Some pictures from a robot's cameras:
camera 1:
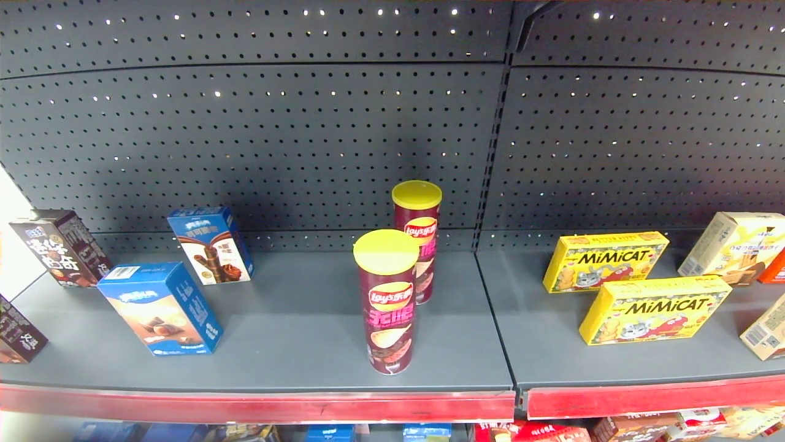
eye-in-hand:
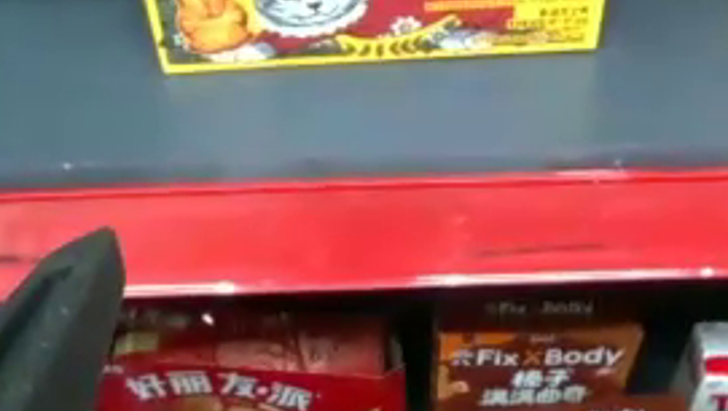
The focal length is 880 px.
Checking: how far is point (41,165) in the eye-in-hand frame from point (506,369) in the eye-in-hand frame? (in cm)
40.4
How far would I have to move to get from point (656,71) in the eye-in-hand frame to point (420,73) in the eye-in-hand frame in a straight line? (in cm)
10.2
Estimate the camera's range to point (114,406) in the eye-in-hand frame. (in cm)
64.4
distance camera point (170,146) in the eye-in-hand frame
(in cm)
33.0
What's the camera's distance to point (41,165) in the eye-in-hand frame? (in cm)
32.3
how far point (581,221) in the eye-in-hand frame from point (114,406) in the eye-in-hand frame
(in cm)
43.3
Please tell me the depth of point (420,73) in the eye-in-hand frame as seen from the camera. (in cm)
37.0
